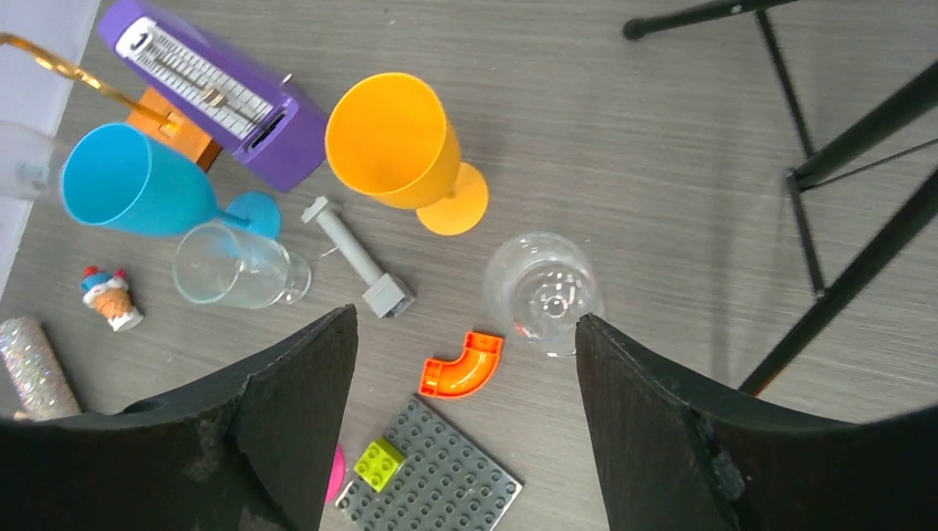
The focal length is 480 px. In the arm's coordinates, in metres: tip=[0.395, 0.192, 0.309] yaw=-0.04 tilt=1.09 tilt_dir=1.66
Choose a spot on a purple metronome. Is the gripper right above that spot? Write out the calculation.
Purple metronome: pixel (249, 107)
Where the gripper would land: (546, 347)
Offset right in the picture ≈ -0.254 m
Offset up in the picture ≈ 0.211 m
Picture right, in the arm's axes = (cos(yaw), sin(yaw)) = (cos(-0.04), sin(-0.04)) = (0.999, -0.040)
Picture up, in the arm's axes = (-sin(yaw), cos(yaw)) = (0.040, 0.999)
Move = offset right × picture right + offset up × picture up = -0.254 × (0.999, -0.040) + 0.211 × (0.040, 0.999) = (-0.245, 0.221) m
Goal = tip + move = (0.395, 0.192) + (-0.245, 0.221) = (0.150, 0.413) m
Distance to move = √((-0.245)² + 0.221²) = 0.330 m
Lined up (within 0.02 m)? 0.330 ≥ 0.02, so no
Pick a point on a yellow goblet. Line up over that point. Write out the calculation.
Yellow goblet: pixel (392, 143)
Where the gripper would land: (546, 347)
Offset right in the picture ≈ -0.107 m
Offset up in the picture ≈ 0.156 m
Picture right, in the arm's axes = (cos(yaw), sin(yaw)) = (cos(-0.04), sin(-0.04)) = (0.999, -0.040)
Picture up, in the arm's axes = (-sin(yaw), cos(yaw)) = (0.040, 0.999)
Move = offset right × picture right + offset up × picture up = -0.107 × (0.999, -0.040) + 0.156 × (0.040, 0.999) = (-0.101, 0.160) m
Goal = tip + move = (0.395, 0.192) + (-0.101, 0.160) = (0.294, 0.352) m
Distance to move = √((-0.101)² + 0.160²) = 0.189 m
Lined up to begin with (within 0.02 m)? 0.189 ≥ 0.02, so no
